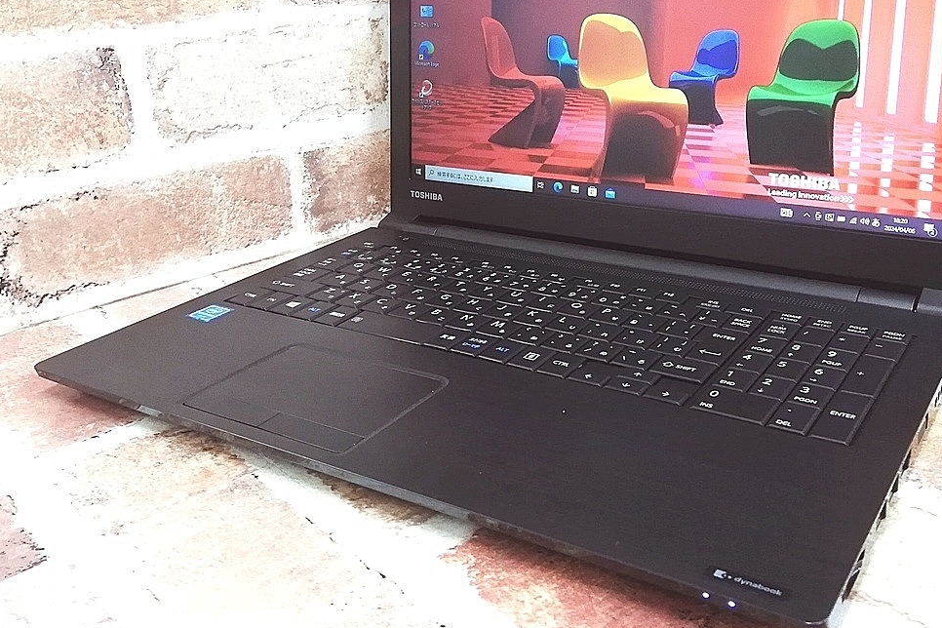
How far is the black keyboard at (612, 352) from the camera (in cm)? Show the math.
Edge pixels: (294, 270), (882, 389)
True size ~ 30.7 cm
Size in pixels = sqrt((882 - 294)**2 + (389 - 270)**2) = 600 px
Focal length ~ 940 px
Depth = focal length * true size / size in pixels = 940 * 30.7 / 600 = 48.1 cm
